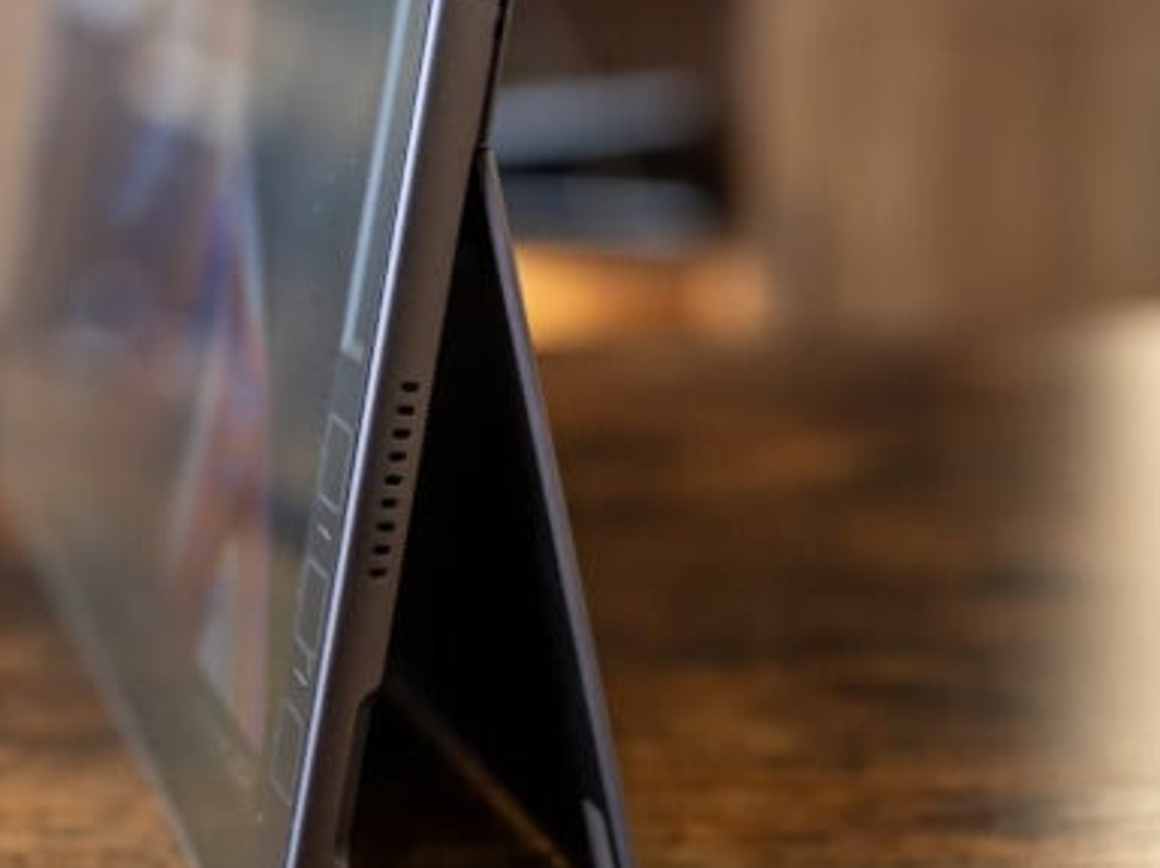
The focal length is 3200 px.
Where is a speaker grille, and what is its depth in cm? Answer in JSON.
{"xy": [396, 483], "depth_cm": 34.7}
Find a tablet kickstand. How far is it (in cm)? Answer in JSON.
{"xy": [504, 577], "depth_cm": 38.7}
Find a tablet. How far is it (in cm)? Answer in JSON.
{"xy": [320, 122], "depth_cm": 38.4}
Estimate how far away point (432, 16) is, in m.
0.344
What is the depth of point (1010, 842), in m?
0.392
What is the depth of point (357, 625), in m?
0.347
